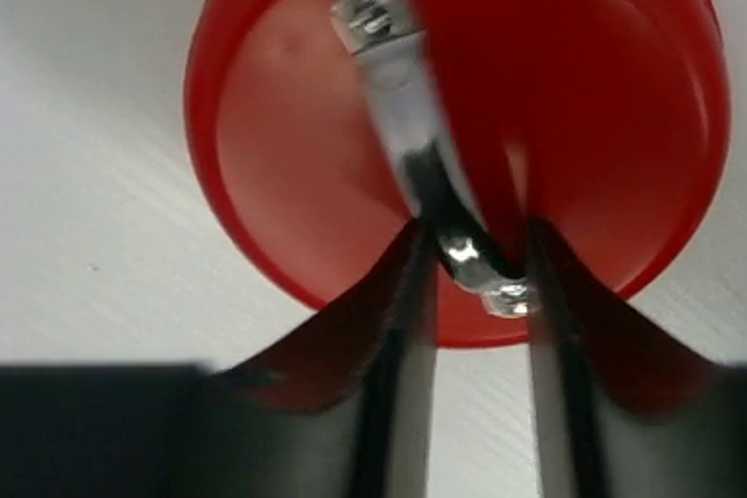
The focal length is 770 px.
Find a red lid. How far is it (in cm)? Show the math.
Position in the image: (566, 14)
Endpoints: (188, 78), (722, 58)
Span in pixels = sqrt((722 - 188)**2 + (78 - 58)**2) = 534 px
Actual span ~ 9.6 cm
Distance from the camera = focal length * actual span / span in pixels = 770 * 9.6 / 534 = 13.8 cm
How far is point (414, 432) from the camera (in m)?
0.098
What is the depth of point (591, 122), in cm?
13.7
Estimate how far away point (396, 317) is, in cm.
9.3
